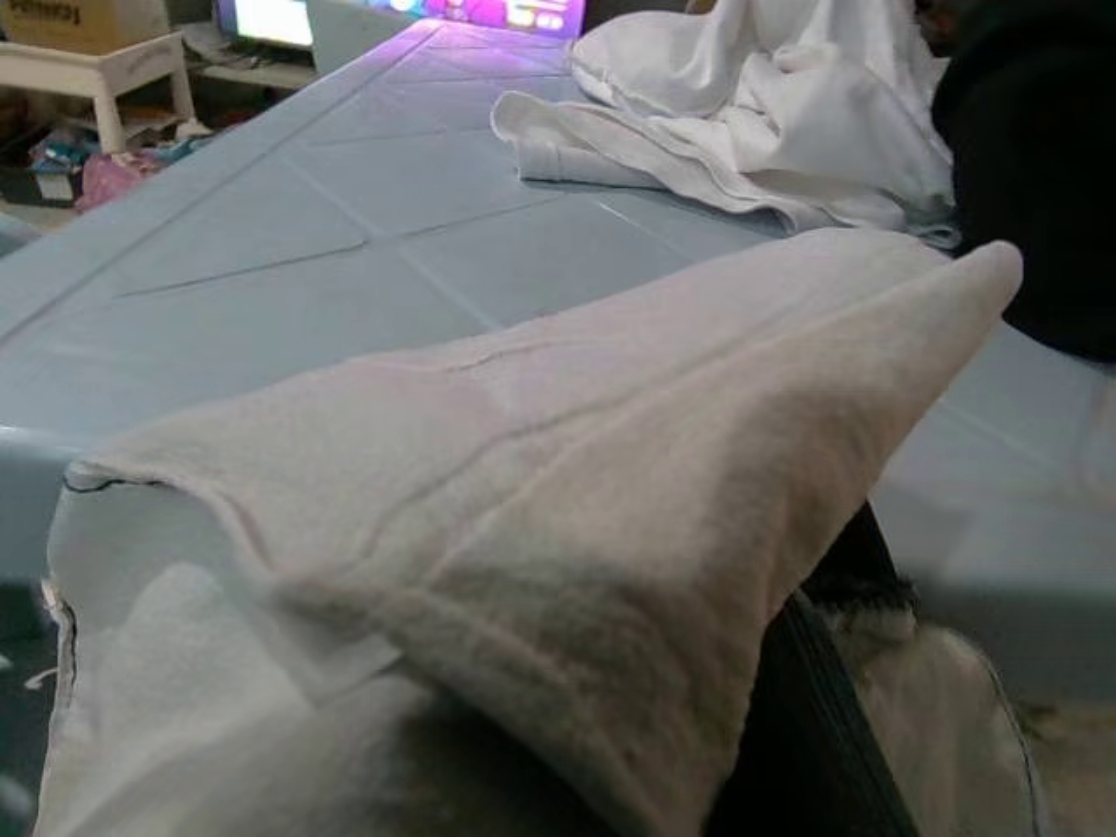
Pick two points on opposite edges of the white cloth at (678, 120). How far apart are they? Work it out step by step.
Real size: about 19.3 cm
Edge pixels: (492, 120), (930, 120)
Size in pixels = 930 - 492 = 438 px
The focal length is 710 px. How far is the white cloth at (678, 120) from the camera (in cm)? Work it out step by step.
Depth = focal length * real size / size in pixels = 710 * 19.3 / 438 = 31.3 cm
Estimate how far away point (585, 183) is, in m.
0.314
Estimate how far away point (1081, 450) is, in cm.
18.6
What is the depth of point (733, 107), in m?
0.345
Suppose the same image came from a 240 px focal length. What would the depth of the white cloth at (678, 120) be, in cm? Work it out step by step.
Depth = focal length * real size / size in pixels = 240 * 19.3 / 438 = 10.6 cm
